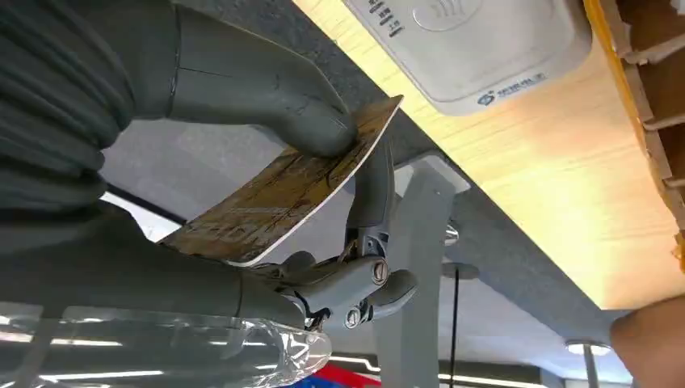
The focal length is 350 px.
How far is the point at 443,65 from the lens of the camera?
19.0 cm

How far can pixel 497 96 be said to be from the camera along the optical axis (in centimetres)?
20.3

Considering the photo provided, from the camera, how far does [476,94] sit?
0.203 metres

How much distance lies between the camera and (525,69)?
18.6 cm

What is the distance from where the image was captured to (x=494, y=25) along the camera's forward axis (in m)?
0.167

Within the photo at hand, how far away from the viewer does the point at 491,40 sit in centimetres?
17.4

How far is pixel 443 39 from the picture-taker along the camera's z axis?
0.584ft

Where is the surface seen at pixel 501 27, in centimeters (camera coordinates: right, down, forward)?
(7.7, -8.1, 16.8)

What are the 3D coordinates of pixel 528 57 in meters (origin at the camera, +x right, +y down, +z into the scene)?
(0.096, -0.072, 0.179)

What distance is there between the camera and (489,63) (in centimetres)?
18.5

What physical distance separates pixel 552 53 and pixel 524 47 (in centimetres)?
1.5

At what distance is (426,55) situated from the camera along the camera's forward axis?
0.187 m

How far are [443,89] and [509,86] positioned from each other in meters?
0.036

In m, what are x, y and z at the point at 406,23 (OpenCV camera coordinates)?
(0.032, -0.087, 0.174)

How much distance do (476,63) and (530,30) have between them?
2.8 centimetres
